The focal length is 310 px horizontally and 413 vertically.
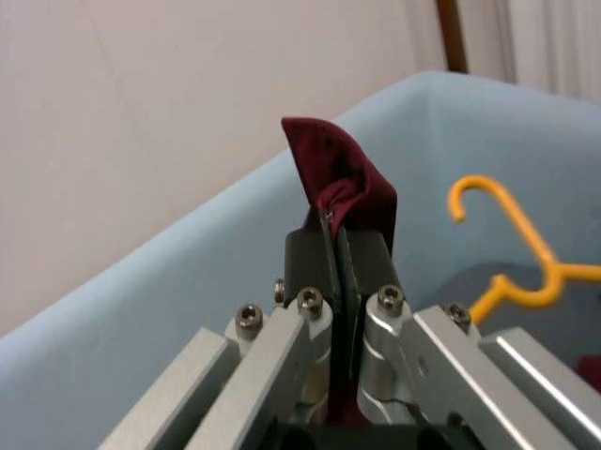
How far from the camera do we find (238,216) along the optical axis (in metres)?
0.558

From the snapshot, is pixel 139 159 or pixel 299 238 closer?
pixel 299 238

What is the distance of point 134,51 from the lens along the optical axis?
575mm

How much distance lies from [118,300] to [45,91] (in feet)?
1.021

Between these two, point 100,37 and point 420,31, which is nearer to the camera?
point 100,37

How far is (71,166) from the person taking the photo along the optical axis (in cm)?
55.7

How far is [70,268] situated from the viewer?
0.580 m

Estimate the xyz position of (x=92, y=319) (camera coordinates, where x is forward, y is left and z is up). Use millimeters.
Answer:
(473, 322, -109)

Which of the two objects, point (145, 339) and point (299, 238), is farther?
point (145, 339)

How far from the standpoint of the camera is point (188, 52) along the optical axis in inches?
24.28

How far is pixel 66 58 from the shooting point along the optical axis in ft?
1.750

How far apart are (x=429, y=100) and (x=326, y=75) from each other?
0.814 ft

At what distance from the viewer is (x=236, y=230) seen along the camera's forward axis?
55.6cm

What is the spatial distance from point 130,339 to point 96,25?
0.425 m

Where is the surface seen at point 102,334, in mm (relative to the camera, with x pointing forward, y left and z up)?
(479, 310, -128)

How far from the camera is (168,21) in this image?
1.948ft

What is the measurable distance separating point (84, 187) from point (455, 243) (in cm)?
79.7

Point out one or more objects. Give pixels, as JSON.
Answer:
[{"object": "dark red garment", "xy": [343, 173]}]
